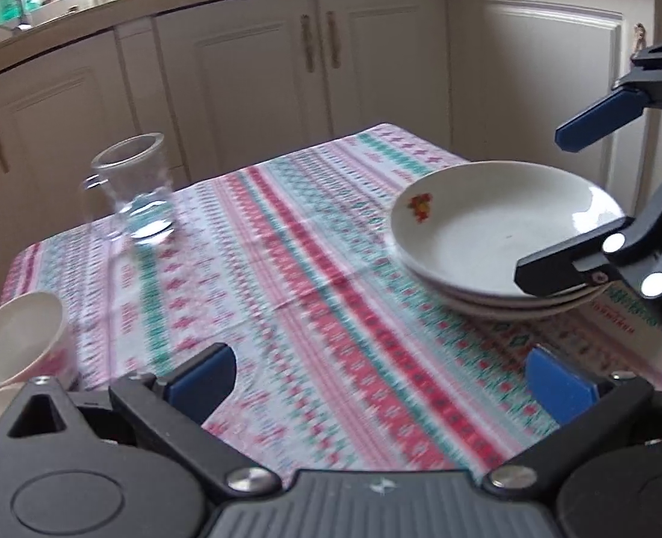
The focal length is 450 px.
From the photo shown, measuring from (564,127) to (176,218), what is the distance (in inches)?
16.03

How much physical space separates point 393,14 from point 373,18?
0.06m

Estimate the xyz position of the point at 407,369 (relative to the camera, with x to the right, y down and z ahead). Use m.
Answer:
(0.046, 0.061, 0.266)

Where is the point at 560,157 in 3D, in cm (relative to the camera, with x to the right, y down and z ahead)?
(51.1, -24.7, 88.8)

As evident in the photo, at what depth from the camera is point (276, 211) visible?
45.9cm

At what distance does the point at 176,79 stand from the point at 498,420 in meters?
0.93

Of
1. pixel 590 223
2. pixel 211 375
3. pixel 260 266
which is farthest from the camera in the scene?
pixel 260 266

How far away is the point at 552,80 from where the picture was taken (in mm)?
814

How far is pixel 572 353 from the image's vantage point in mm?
247

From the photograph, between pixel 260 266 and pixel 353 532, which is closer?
pixel 353 532

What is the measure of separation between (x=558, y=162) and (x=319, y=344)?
2.767 feet

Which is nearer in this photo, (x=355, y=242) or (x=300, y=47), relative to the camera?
(x=355, y=242)

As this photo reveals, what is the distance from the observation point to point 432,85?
1.14 meters

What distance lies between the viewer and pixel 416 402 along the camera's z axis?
0.805ft

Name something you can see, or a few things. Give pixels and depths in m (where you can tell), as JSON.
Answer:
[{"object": "glass mug", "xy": [138, 192]}, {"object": "fruit motif", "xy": [420, 207], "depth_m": 0.353}]

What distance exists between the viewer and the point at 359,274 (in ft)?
1.16

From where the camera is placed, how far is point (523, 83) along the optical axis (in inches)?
35.38

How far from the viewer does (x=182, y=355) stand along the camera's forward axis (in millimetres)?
308
